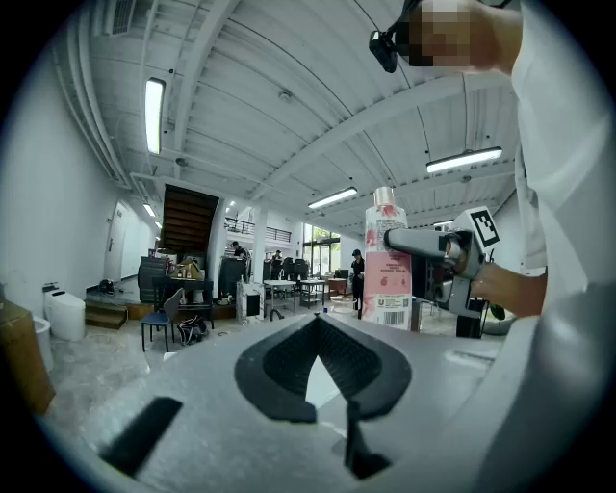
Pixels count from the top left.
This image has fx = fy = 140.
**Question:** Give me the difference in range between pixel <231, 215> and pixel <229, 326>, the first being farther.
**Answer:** about 10.7 feet

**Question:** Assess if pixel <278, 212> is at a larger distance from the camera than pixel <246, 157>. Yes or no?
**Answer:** yes

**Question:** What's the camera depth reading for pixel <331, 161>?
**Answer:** about 7.3 feet

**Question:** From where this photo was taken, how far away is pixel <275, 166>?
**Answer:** about 7.8 feet

